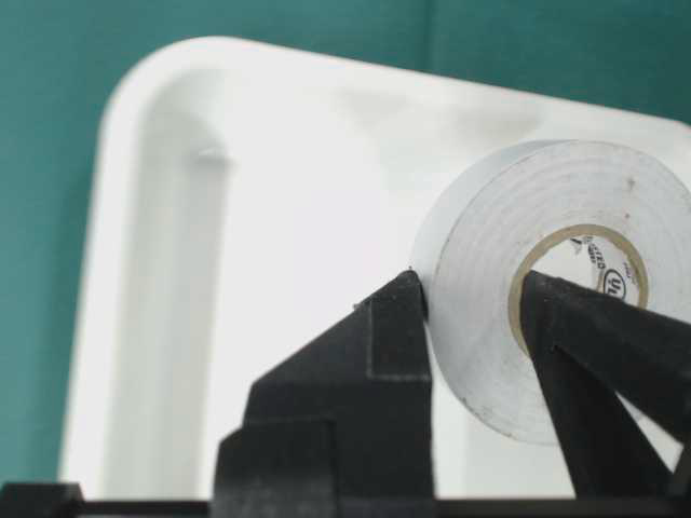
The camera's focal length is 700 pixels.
- Is the point at [143, 341] or is the point at [278, 236] the farther one from the camera?
= point at [278, 236]
- What distance is there between the point at [278, 236] and the point at [154, 343], in centimeters? Digits only.
= 5.7
- How far off is the point at [455, 116] from whoever took this picture, in centimeters? Digits only.
= 23.9
- Please verify whether the lens is less than 30 centimeters from the point at [98, 121].
= Yes.
- What's the as-the-crow-flies distance from the point at [28, 84] to the point at [197, 174], in centimeters? Digits only.
= 6.0
- Give the 3D distance separating the point at [455, 116] and the point at [143, 341]. I need it in centimeters. Digits only.
= 12.6
- The point at [154, 343] is how far from the camera, in centimeters? Digits only.
= 22.3
- what is distance of the point at [197, 174] to the camera
I need it in centimeters. Digits only.
= 24.0
